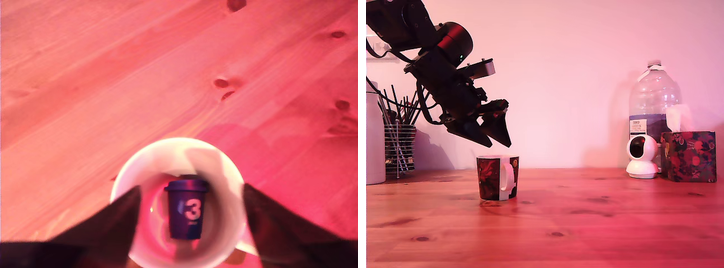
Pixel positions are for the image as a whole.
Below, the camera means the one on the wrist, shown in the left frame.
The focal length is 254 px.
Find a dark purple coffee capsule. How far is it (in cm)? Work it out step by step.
Location: (188, 208)
Opposite edges: (186, 179), (186, 239)
Size in the image = 239 - 179 = 60 px
Physical size ~ 4.3 cm
Depth = focal length * physical size / size in the image = 254 * 4.3 / 60 = 18.2 cm
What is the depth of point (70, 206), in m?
0.225
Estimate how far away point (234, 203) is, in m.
0.157
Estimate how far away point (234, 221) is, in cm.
15.2
